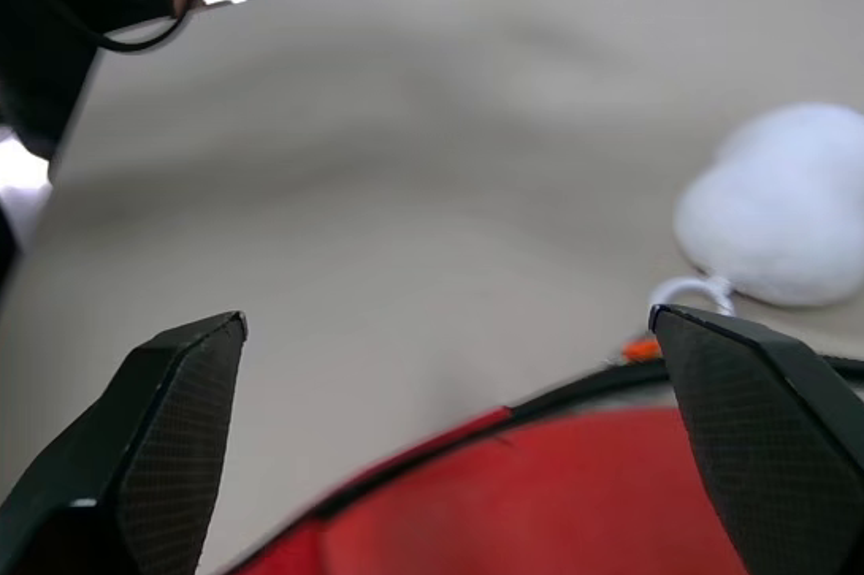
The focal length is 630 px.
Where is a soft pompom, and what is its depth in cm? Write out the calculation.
Position in the image: (783, 219)
Edges: (741, 291), (853, 113)
Apparent span = √((853 − 741)² + (291 − 113)²) = 210 px
True span ≈ 6.3 cm
Distance = focal length × true span ÷ apparent span = 630 × 6.3 ÷ 210 = 18.9 cm
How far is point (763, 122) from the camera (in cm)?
19.8
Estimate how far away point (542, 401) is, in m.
0.169
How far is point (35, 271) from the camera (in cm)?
27.5
